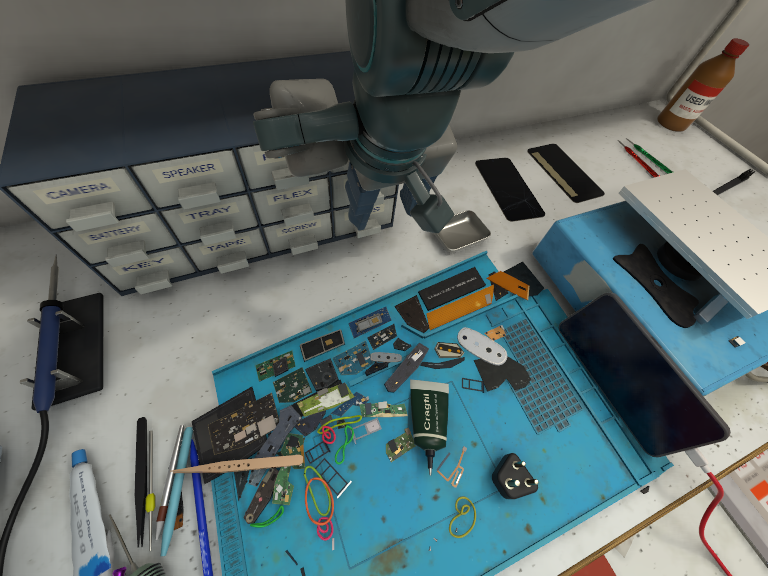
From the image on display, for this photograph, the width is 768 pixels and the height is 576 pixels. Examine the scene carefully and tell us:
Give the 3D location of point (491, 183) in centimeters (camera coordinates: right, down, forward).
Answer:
(19.0, -18.5, 60.4)

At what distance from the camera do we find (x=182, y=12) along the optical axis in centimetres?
36.7

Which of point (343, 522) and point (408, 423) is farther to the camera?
point (408, 423)

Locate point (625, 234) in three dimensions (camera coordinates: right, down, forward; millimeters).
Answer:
(321, -71, 454)

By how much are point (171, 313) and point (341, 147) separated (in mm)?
314

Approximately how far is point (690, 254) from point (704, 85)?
54.0 cm

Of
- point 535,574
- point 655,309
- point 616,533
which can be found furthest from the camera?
point 655,309

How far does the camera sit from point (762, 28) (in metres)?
0.746

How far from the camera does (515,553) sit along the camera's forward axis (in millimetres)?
327

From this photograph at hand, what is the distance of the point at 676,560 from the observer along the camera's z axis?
0.399 metres

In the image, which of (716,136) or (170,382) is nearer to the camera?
(170,382)

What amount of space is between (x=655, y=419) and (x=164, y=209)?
22.51 inches

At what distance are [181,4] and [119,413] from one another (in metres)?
0.440

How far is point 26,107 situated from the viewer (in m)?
0.336

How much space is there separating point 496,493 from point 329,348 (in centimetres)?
23.8

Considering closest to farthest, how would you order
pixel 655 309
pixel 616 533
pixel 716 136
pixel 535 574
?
pixel 535 574 → pixel 616 533 → pixel 655 309 → pixel 716 136

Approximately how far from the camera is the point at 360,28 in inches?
6.58

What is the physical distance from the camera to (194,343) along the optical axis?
412 mm

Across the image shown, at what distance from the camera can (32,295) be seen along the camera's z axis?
1.401 feet

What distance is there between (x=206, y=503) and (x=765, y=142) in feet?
6.575

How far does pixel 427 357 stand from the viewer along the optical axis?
0.423 metres

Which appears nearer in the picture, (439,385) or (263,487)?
(263,487)

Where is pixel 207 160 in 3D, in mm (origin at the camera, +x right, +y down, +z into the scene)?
(-173, -125, 334)
